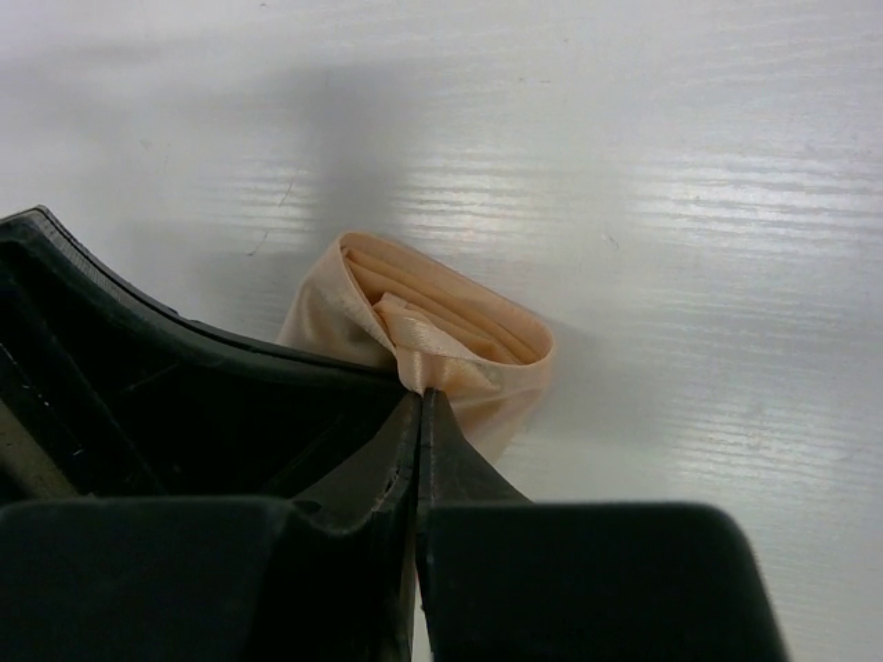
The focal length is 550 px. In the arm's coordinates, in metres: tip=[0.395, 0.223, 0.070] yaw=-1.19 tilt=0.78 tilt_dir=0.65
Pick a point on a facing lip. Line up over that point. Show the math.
Facing lip: at (414, 364)
Going straight down, the gripper lands at: (460, 376)
Error right in the picture ≈ -0.004 m
Error up in the picture ≈ 0.010 m
Picture right, in the arm's axes = (cos(yaw), sin(yaw)) = (cos(-1.19), sin(-1.19)) = (0.372, -0.928)
Picture up, in the arm's axes = (-sin(yaw), cos(yaw)) = (0.928, 0.372)
Move = error right × picture right + error up × picture up = -0.004 × (0.372, -0.928) + 0.010 × (0.928, 0.372) = (0.008, 0.007) m
Target = tip + move = (0.395, 0.223) + (0.008, 0.007) = (0.403, 0.230) m
Distance to move = √(0.008² + 0.007²) = 0.011 m
Already lined up (within 0.02 m)? 0.011 < 0.02, so yes
